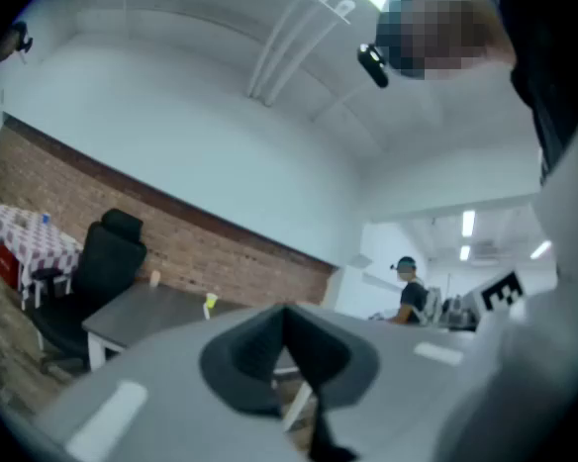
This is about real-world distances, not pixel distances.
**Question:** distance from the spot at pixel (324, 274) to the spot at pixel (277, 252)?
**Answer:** 0.71 m

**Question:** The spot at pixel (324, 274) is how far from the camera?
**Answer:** 1.76 m

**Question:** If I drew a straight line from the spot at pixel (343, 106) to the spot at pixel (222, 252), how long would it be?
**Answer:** 2.01 m

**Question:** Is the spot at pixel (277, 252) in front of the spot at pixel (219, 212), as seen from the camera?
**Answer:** No

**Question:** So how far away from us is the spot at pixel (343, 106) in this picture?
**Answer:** 1.37 m

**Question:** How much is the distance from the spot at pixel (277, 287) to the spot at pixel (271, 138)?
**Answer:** 1.46 m

